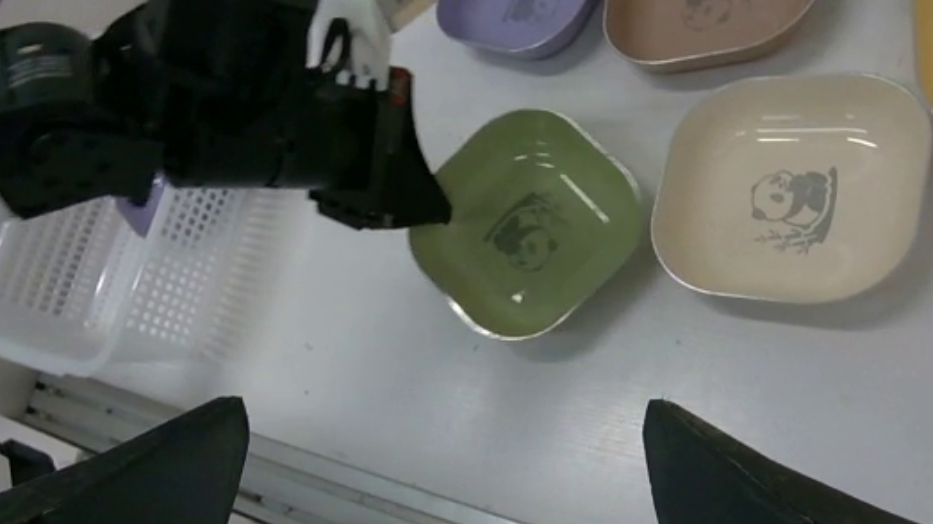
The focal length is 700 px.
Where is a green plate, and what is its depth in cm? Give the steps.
Location: (546, 223)
Endpoints: (449, 298), (599, 148)
Apparent span = sqrt((599 - 449)^2 + (298 - 148)^2) = 212 px
Actual span ≈ 14.4 cm
Distance = focal length * actual span / apparent span = 700 * 14.4 / 212 = 47.5 cm
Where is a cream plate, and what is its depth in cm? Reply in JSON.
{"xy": [796, 175], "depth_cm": 43.3}
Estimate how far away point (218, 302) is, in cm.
66.8
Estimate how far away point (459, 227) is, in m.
0.51
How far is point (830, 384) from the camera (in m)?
0.39
